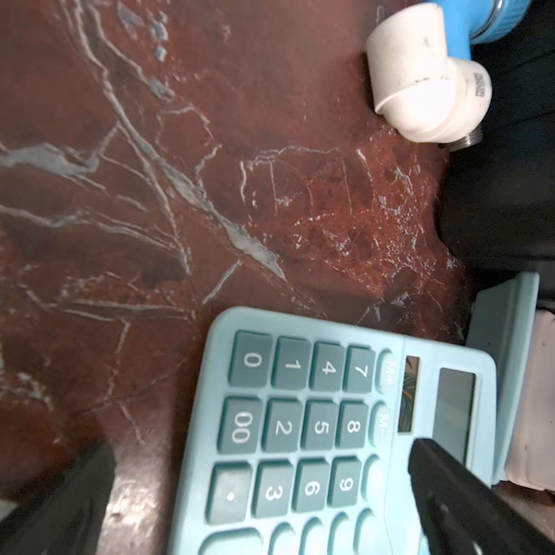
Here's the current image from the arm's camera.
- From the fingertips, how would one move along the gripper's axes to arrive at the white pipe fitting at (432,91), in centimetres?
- To get to the white pipe fitting at (432,91): 7.8 centimeters right, 9.5 centimeters up and 9.9 centimeters forward.
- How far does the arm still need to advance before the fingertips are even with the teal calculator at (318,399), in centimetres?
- About 2.9 centimeters along the axis.
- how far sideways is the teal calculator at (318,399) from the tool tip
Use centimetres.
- That's 2.3 centimeters right.
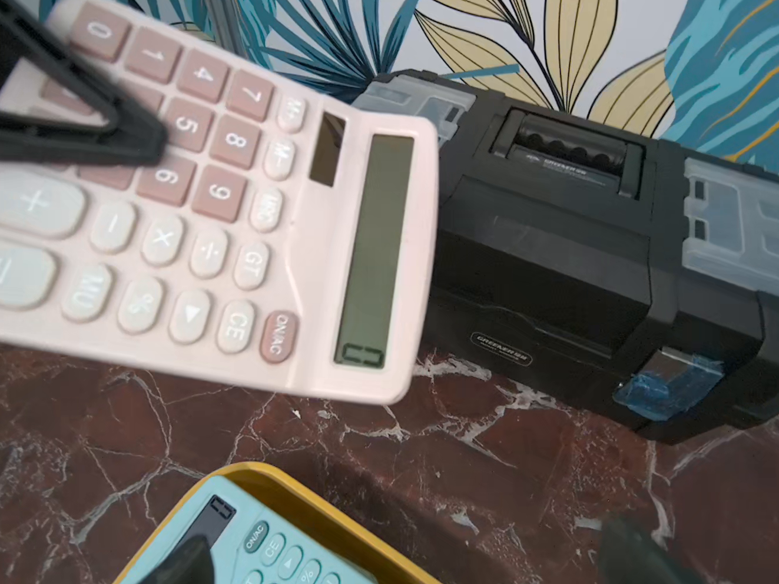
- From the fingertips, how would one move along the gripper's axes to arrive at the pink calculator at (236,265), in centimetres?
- To get to the pink calculator at (236,265): 6.0 centimeters left, 4.0 centimeters up and 6.6 centimeters forward.
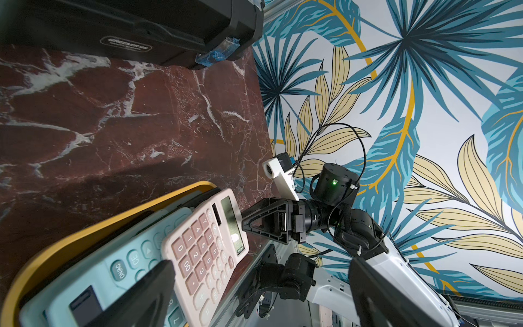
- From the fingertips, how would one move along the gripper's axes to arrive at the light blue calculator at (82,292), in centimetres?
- To get to the light blue calculator at (82,292): 14.3 centimeters left, 6.4 centimeters down and 2.5 centimeters forward.
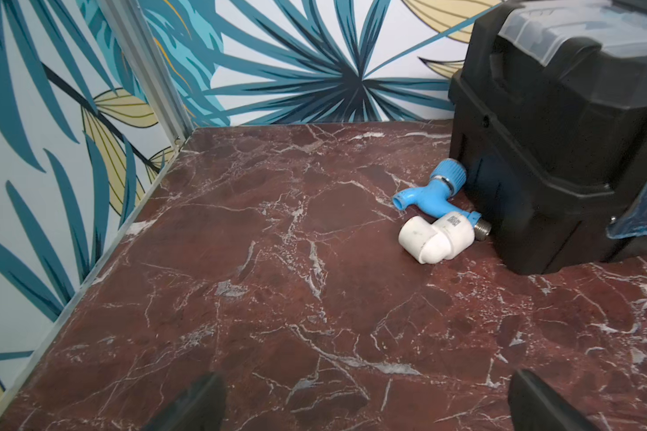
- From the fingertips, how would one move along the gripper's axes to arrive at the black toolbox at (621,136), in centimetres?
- To get to the black toolbox at (621,136): 15.3 centimeters right, 4.7 centimeters up and 11.6 centimeters forward.
